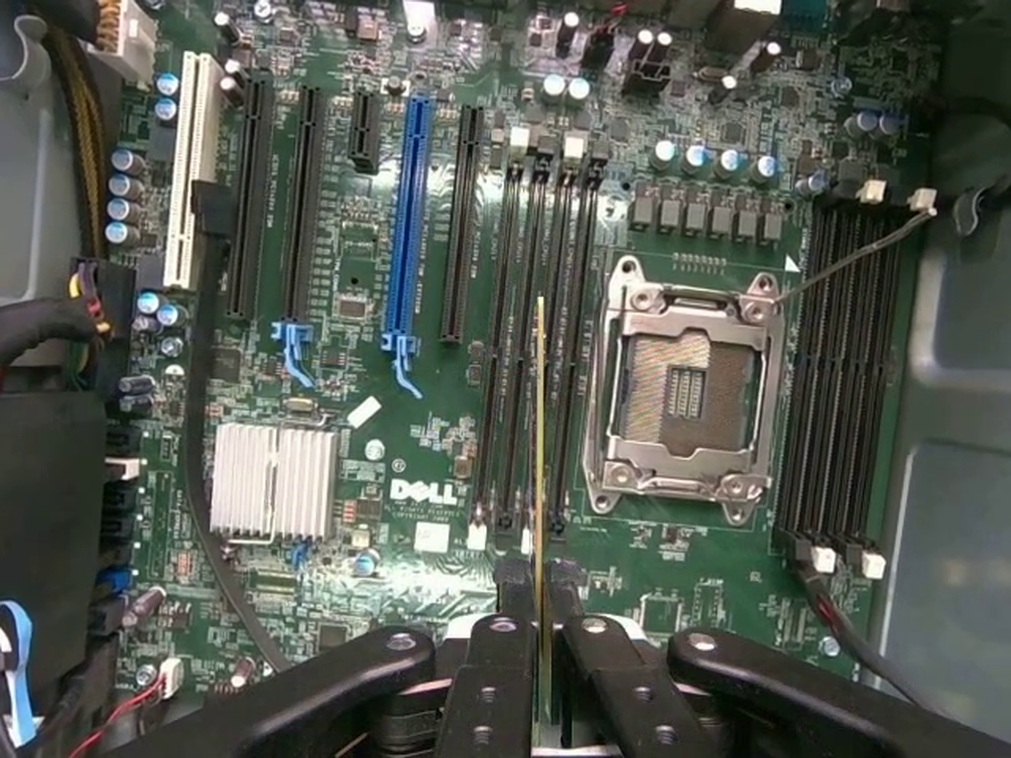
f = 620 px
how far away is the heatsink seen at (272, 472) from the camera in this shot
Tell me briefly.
Estimated at 24.0 cm.
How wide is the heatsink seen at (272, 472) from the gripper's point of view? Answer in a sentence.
I'd say 4.5 cm.
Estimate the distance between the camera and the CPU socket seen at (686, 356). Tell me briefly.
About 24.9 cm.
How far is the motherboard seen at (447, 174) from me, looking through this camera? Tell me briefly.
Estimated at 24.4 cm.
